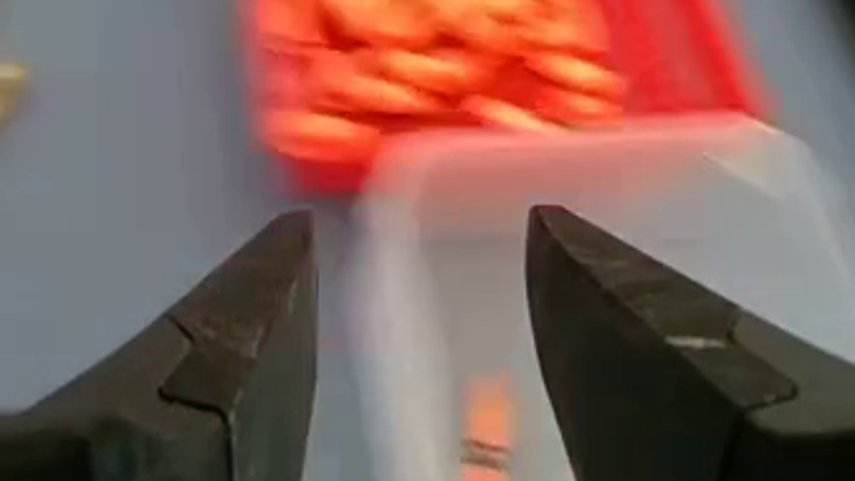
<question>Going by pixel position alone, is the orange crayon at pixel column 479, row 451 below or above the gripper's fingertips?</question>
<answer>below</answer>
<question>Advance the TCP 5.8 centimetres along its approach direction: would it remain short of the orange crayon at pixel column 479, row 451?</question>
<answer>yes</answer>
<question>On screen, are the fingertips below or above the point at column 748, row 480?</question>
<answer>above</answer>
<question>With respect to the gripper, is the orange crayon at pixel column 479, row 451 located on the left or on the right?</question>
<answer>right</answer>
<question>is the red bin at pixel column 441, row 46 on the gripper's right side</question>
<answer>yes</answer>
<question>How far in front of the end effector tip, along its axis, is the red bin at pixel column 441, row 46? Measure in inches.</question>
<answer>around 7.6 inches</answer>
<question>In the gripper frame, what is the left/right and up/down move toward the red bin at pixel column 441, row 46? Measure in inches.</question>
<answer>right by 1.0 inches, down by 0.9 inches</answer>
